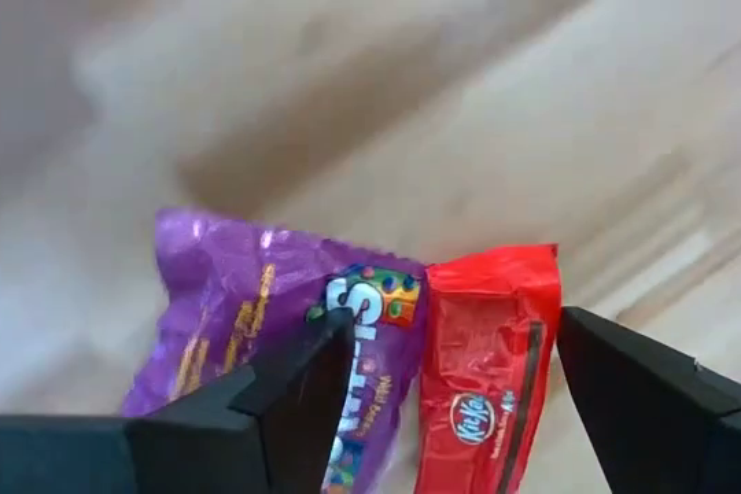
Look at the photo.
### Exercise: find the lateral displacement from the fingertips to the purple candy at (247, 336). [cm] Answer in JSON. Count right as positive.
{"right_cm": -4.9}

### What's the range from the camera to the purple candy at (247, 336) in cm? Answer in JSON.
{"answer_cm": 10.0}

### distance from fingertips to the red candy at (486, 371) in cm? Answer in JSON.
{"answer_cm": 1.2}

